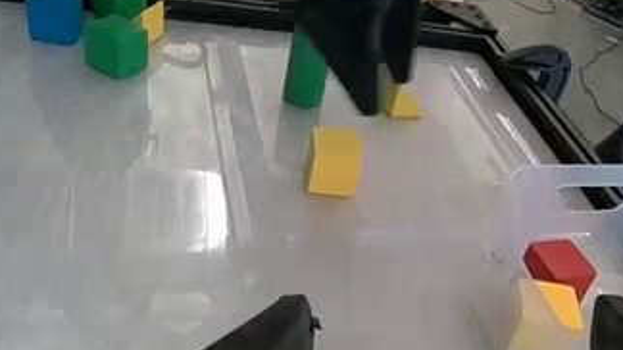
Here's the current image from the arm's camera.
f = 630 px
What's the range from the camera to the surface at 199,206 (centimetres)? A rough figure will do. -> About 37cm
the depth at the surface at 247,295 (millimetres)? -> About 325mm
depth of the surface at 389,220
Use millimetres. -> About 394mm
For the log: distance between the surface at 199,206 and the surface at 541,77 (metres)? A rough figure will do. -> About 0.37m
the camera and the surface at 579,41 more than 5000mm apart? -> No
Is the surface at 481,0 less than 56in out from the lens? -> No
